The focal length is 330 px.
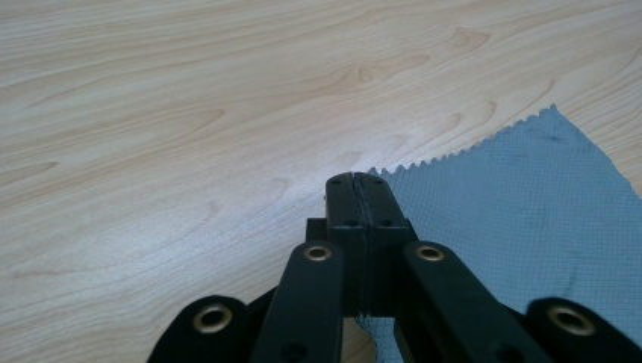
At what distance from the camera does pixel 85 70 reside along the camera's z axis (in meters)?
0.216

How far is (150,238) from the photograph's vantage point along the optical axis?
172 mm

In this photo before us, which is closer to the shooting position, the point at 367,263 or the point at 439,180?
the point at 367,263

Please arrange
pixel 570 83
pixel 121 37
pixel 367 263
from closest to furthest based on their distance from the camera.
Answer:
1. pixel 367 263
2. pixel 121 37
3. pixel 570 83

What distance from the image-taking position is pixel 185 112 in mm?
210

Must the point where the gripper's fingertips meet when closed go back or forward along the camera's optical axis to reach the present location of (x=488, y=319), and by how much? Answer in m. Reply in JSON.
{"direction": "back", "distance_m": 0.059}

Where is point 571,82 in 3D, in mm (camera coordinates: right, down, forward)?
(203, -80, 262)

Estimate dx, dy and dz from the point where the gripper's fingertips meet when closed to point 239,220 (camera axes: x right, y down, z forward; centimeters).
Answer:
(-5.5, 1.5, 7.0)

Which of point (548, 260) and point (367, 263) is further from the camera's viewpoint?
point (548, 260)

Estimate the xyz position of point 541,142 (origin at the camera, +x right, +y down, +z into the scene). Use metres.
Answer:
(0.156, -0.027, 0.229)

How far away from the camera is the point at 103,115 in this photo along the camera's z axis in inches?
7.96

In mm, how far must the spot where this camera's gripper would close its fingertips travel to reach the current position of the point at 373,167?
98

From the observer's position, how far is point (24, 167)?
18.2 cm

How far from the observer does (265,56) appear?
0.239 metres

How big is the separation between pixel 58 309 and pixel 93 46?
17.4 centimetres

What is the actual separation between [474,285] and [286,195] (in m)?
0.138

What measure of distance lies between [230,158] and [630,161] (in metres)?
0.276

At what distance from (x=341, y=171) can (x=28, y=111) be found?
0.638 ft

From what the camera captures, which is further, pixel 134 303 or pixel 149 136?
pixel 149 136

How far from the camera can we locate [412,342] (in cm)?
7.0

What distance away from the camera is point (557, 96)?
0.830 ft

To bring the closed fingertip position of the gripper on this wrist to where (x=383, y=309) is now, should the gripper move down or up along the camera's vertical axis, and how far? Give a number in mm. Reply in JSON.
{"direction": "down", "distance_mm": 26}

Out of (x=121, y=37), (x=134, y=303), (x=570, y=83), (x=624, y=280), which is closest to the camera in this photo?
(x=134, y=303)

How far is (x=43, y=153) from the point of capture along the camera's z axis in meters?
0.187

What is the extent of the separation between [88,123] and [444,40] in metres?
0.266

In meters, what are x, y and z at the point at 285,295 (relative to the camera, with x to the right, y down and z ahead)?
(-0.006, 0.021, 0.060)

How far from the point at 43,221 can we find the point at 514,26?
0.373 m
